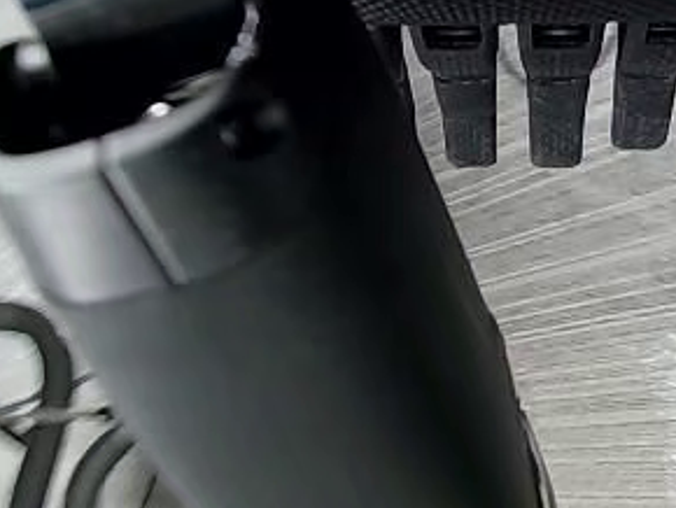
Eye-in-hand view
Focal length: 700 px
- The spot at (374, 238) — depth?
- ~2.0 in
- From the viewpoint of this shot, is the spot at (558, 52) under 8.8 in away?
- yes
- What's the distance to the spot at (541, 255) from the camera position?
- ~30.0 in
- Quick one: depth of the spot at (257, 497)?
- ~2.3 in
